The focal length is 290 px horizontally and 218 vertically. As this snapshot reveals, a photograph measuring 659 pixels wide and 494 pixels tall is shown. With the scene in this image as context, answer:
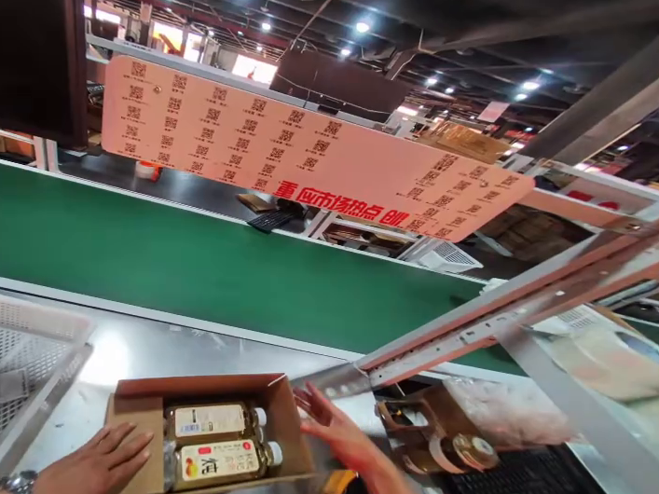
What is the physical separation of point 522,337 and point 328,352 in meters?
0.507

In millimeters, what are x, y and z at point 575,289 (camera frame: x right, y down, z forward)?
(427, 106, 744)

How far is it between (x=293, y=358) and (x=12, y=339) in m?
0.800

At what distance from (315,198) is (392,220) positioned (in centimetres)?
13.9

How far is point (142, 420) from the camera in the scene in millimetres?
403

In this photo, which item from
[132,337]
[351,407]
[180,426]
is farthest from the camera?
[351,407]

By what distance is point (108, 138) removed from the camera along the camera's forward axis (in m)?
0.341

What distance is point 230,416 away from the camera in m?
0.495

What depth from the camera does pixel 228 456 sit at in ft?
1.445

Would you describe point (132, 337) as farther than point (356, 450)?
Yes

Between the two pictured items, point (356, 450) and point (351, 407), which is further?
point (351, 407)

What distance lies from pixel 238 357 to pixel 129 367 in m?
0.316

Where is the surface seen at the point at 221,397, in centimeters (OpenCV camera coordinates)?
(-19.6, 37.7, 51.4)

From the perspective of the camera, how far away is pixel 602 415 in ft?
2.027

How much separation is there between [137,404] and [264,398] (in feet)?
0.841

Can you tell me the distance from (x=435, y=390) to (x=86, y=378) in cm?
104.9

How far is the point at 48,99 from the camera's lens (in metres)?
0.309

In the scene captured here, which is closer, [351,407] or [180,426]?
[180,426]

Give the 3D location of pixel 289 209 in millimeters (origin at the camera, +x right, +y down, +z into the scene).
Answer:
(-268, -326, 1987)

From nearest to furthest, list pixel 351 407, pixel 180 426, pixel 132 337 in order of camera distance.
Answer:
1. pixel 180 426
2. pixel 132 337
3. pixel 351 407

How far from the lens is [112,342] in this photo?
2.047 ft

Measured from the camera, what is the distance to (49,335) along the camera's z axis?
0.575 metres

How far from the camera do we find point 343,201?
0.502 meters
